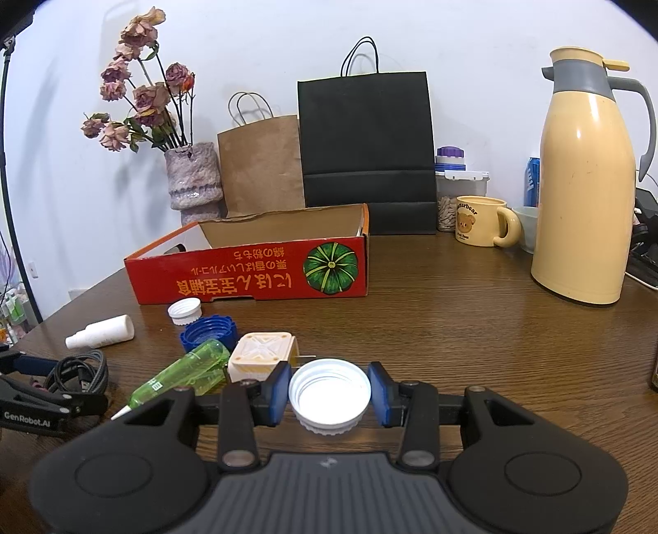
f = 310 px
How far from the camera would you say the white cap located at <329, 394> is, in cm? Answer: Approximately 13 cm.
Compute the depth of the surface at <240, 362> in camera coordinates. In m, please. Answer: Approximately 0.19 m.
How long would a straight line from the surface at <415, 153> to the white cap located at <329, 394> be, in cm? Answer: Approximately 50 cm.
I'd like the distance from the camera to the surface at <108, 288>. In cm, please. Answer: Approximately 46 cm.
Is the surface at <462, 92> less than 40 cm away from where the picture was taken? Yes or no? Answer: No.
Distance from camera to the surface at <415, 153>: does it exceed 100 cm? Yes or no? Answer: No.
